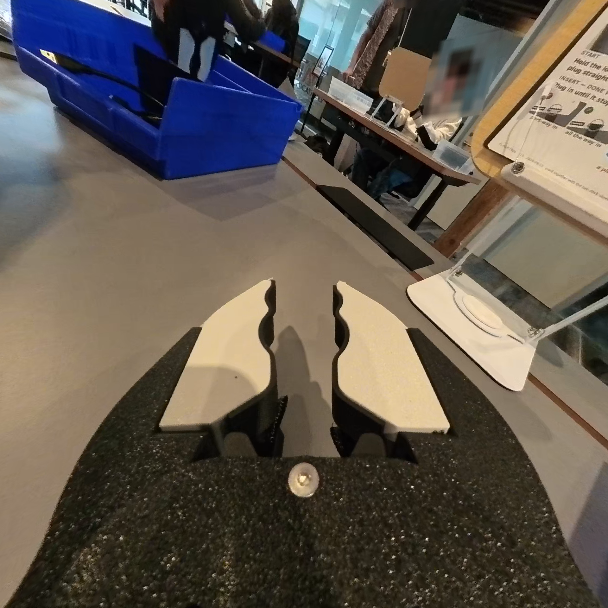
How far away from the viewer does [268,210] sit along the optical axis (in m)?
0.351

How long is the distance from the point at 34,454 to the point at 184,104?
29.8cm

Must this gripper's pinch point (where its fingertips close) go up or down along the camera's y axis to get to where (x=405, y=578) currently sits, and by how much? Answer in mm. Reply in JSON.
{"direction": "down", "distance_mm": 51}

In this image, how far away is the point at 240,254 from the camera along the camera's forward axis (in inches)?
10.24

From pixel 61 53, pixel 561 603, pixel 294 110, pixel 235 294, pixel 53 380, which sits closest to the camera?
pixel 561 603

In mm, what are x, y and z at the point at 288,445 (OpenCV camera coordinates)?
(-10, 85, 153)

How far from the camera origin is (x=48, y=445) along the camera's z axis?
114 millimetres

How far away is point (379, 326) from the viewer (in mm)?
94

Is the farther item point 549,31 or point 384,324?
point 549,31

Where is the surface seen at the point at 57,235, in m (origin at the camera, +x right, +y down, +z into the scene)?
(-0.184, -0.051, 0.190)

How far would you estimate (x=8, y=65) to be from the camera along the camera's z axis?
0.346m

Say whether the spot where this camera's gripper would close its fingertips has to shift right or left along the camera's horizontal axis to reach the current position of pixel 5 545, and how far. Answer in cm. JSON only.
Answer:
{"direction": "left", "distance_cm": 10.8}

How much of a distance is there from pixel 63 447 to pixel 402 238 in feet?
1.663

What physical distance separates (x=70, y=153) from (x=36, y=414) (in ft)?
0.918

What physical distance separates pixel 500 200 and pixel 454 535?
2.525 metres

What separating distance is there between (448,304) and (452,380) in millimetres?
328

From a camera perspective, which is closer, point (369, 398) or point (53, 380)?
point (369, 398)

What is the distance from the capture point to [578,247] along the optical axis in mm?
2651

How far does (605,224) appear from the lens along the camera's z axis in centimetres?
24.7

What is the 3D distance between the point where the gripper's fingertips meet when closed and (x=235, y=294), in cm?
9.7

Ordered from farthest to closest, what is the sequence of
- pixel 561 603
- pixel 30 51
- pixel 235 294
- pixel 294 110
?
1. pixel 294 110
2. pixel 30 51
3. pixel 235 294
4. pixel 561 603

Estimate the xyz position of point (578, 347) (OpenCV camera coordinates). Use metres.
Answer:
(2.573, 0.409, 2.395)

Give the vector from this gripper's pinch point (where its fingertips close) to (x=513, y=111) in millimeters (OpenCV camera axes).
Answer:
(243, -214, 154)

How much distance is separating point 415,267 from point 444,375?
37.3 cm

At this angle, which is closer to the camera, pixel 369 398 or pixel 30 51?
pixel 369 398

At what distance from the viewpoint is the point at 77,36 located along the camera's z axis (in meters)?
0.308

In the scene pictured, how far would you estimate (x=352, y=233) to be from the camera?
0.406 meters
